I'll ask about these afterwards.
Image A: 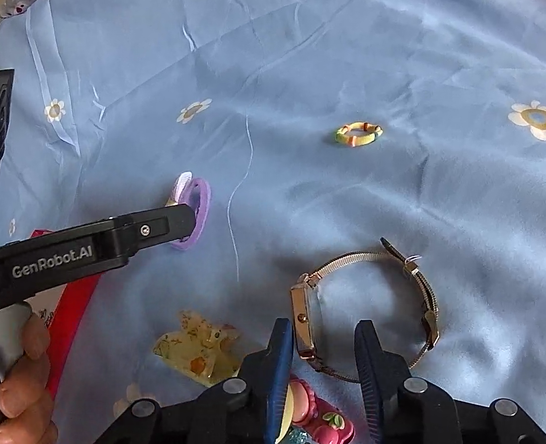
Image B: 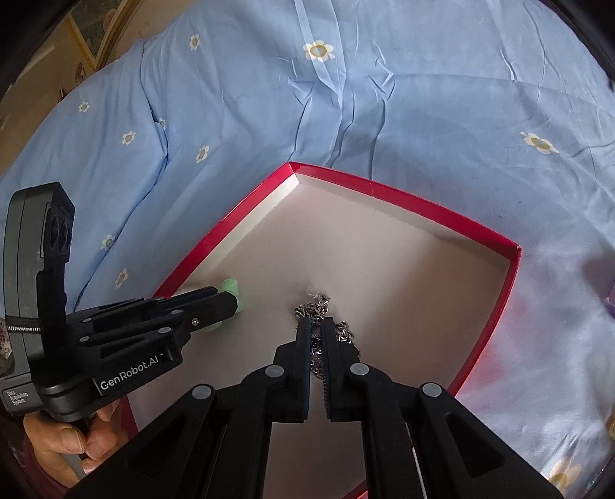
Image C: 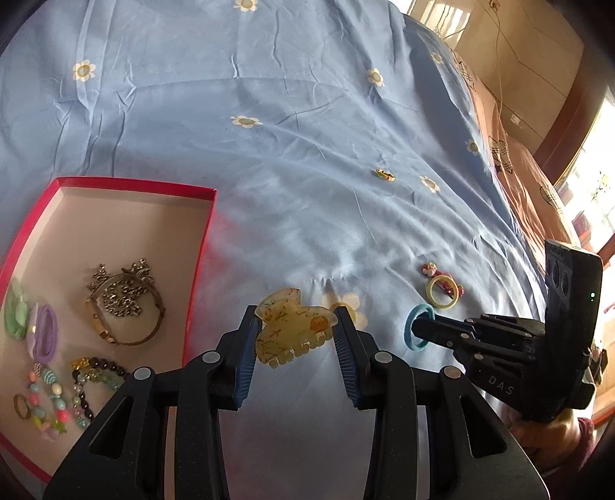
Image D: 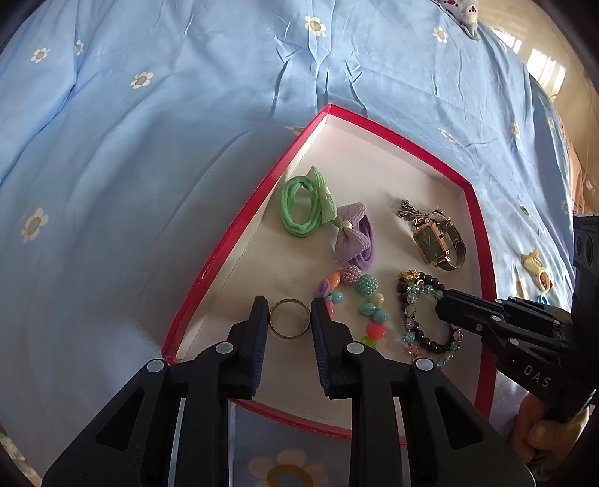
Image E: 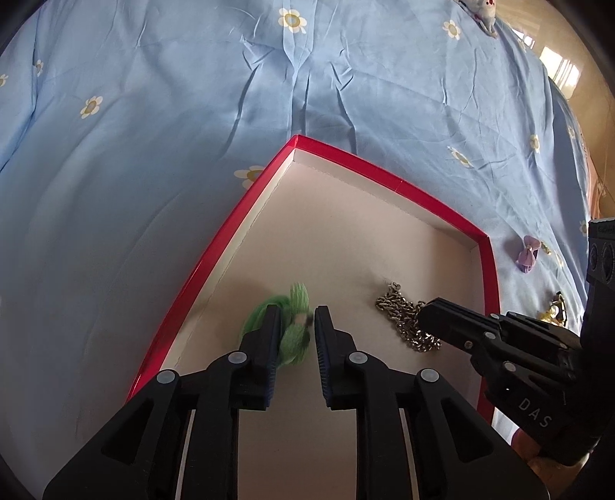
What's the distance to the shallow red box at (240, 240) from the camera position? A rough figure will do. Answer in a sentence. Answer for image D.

The z-distance from the camera to the shallow red box at (240, 240) is 13cm.

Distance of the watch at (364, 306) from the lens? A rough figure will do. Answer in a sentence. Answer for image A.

The camera sees the watch at (364, 306) at a depth of 12cm.

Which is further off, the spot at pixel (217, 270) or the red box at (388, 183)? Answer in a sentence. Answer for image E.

Of the spot at pixel (217, 270) and the red box at (388, 183), the one with the larger depth is the red box at (388, 183).

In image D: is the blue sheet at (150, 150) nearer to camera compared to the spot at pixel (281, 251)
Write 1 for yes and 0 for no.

0

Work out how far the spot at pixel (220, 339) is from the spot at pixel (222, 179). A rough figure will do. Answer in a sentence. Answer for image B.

distance from the spot at pixel (220, 339) to the spot at pixel (222, 179) is roughly 28cm

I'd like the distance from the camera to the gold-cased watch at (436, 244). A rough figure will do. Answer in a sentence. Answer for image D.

In camera coordinates, the gold-cased watch at (436, 244) has a depth of 16cm.

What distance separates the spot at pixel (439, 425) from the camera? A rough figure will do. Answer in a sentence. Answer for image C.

The spot at pixel (439, 425) has a depth from the camera of 5cm.

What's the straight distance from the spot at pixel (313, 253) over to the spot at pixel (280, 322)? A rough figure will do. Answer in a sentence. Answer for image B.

The distance of the spot at pixel (313, 253) from the spot at pixel (280, 322) is about 6cm.

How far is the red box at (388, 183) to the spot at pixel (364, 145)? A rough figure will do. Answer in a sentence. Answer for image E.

Going straight from the red box at (388, 183) to the spot at pixel (364, 145) covers 7cm.

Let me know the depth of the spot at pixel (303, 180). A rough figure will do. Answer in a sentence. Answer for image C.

The z-distance from the camera to the spot at pixel (303, 180) is 26cm.

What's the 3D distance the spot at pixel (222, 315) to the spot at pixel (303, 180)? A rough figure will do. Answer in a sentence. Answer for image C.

Going straight from the spot at pixel (222, 315) to the spot at pixel (303, 180) covers 17cm.

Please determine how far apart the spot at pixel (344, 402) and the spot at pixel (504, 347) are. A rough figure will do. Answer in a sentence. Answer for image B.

Taking depth into account, the spot at pixel (344, 402) and the spot at pixel (504, 347) are 10cm apart.

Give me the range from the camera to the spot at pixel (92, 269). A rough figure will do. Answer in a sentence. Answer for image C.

As far as I can tell, the spot at pixel (92, 269) is 15cm from the camera.

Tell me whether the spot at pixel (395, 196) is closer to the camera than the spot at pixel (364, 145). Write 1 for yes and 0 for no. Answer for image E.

1

